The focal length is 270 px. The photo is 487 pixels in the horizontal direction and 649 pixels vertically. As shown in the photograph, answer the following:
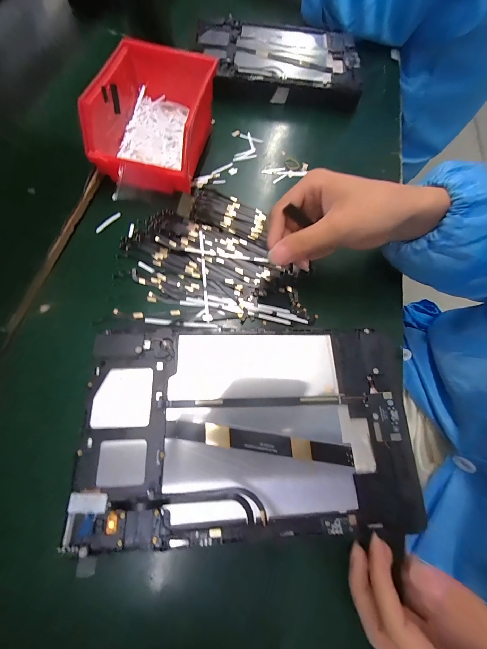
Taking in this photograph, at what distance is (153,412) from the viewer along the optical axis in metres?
0.199

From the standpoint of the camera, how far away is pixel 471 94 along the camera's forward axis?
0.562 meters

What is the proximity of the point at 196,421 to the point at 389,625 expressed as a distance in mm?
162

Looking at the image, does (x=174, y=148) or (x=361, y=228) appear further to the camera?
(x=174, y=148)

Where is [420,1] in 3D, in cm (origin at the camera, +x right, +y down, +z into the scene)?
(27.3, -49.9, 41.0)

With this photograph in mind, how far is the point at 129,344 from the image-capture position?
0.214 metres

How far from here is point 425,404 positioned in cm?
33.6

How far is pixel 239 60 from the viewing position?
0.383 meters

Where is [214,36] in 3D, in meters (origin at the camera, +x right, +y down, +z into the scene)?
(-0.044, -0.434, 0.401)

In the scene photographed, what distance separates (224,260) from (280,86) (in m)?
0.286

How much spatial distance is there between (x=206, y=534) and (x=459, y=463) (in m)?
0.270

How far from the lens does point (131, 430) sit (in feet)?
0.634

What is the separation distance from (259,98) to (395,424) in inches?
17.58

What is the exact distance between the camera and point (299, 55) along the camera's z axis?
40.4 cm

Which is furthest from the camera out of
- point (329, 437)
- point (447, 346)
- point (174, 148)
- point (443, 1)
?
point (443, 1)

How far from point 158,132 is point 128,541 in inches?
15.25

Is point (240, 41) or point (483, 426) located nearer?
point (483, 426)

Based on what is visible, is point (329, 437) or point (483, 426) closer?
point (329, 437)

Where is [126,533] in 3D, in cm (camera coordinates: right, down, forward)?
(-7.6, 13.5, 17.2)

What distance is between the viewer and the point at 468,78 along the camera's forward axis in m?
0.525

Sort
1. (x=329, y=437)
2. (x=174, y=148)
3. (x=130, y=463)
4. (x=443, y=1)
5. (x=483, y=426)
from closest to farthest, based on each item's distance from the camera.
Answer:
(x=130, y=463) → (x=329, y=437) → (x=483, y=426) → (x=174, y=148) → (x=443, y=1)

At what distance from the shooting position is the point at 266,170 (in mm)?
332

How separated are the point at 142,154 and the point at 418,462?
1.607 feet
